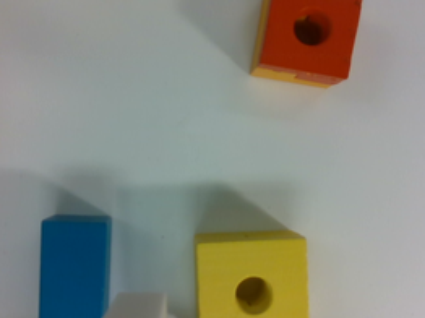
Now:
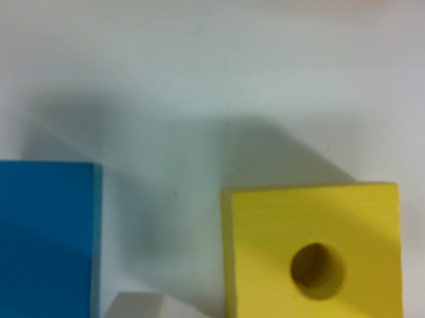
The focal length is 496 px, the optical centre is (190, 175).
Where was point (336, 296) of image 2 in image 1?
[265, 312]
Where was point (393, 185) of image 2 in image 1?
[303, 239]
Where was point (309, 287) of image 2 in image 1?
[250, 305]
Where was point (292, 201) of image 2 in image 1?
[237, 249]
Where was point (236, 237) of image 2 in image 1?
[199, 273]
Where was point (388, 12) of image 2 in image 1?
[312, 112]
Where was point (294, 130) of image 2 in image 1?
[246, 194]
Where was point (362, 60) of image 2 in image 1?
[293, 146]
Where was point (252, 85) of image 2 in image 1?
[216, 162]
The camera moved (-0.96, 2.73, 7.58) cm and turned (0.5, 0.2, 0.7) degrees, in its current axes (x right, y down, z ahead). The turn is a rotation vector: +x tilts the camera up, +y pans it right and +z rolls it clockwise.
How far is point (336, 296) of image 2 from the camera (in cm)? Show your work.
In image 1: (265, 312)
Lens distortion: small
Corrected for the turn = (265, 312) rotated by (-0.5, -0.2, -0.7) degrees = (265, 316)
Disparity in x = 265 − 336 = -71 px
Pixels from centre = 265 − 190 = 75 px
Depth = (focal length × move right − pixels from centre × move ahead) ÷ disparity = (496 × (-0.96) − 75 × 7.58) ÷ (-71) = (-476.16 − 568.5) ÷ (-71) = -1044.66 ÷ (-71) = 14.7 cm
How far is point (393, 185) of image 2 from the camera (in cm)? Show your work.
In image 1: (303, 239)
Lens distortion: small
Corrected for the turn = (303, 239) rotated by (-0.5, -0.2, -0.7) degrees = (302, 242)
Disparity in x = 302 − 393 = -91 px
Pixels from centre = 302 − 190 = 112 px
Depth = (focal length × move right − pixels from centre × move ahead) ÷ disparity = (496 × (-0.96) − 112 × 7.58) ÷ (-91) = (-476.16 − 848.96) ÷ (-91) = -1325.12 ÷ (-91) = 14.6 cm
